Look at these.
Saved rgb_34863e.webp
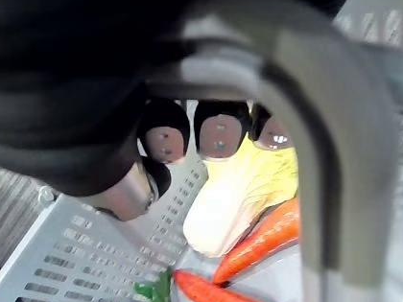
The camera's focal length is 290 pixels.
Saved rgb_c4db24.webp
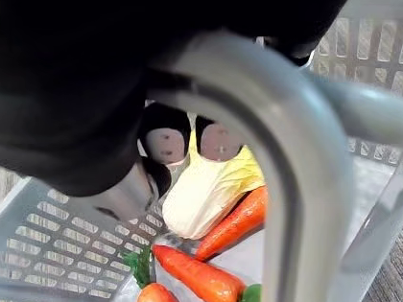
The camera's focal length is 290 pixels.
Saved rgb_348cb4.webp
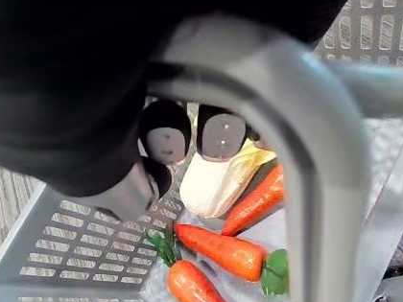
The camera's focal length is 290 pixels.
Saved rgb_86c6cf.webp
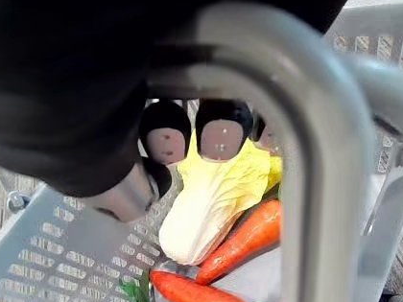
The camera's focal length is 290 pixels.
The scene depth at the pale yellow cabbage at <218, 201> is 32.5 cm.
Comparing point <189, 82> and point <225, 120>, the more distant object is point <225, 120>.
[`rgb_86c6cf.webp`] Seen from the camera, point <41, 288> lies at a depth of 23.2 cm.
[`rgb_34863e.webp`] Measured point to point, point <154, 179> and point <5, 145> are 5.8 cm apart.
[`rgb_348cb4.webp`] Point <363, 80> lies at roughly 6.6 cm from the camera.
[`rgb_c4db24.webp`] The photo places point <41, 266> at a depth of 25.6 cm.
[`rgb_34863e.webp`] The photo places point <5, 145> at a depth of 5.8 cm.
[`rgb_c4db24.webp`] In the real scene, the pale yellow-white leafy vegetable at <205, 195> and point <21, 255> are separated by 19.6 cm, point to point.
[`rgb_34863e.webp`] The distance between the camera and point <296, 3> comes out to 5.7 cm.
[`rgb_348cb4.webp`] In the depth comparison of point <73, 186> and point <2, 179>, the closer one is point <73, 186>.
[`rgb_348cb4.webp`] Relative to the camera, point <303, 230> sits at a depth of 6.5 cm.
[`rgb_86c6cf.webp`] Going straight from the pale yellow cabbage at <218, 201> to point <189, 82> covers 27.3 cm.
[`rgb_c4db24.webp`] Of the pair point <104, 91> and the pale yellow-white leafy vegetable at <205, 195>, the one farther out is the pale yellow-white leafy vegetable at <205, 195>.
